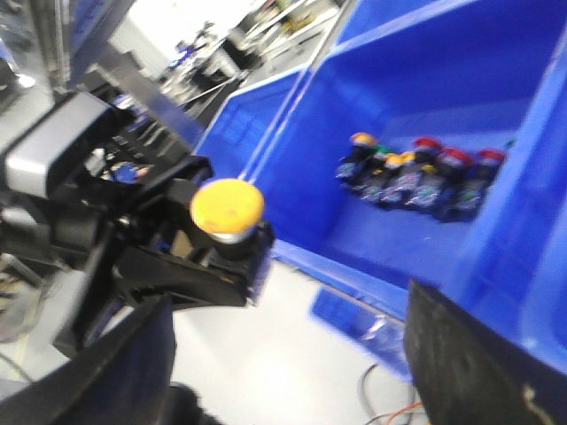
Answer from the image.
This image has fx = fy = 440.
Is the yellow button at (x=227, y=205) over 8 centimetres across?
A) Yes B) No
B

Which horizontal direction does the yellow button take toward the blue bin at (x=465, y=73) in this image, right or left?
A) right B) left
A

Toward the yellow button in the image: is the blue bin at (x=465, y=73) moved up or down?
A) up B) down
B

Versus the yellow button, is the blue bin at (x=465, y=73) closer or farther in camera depth?
A) closer B) farther
B

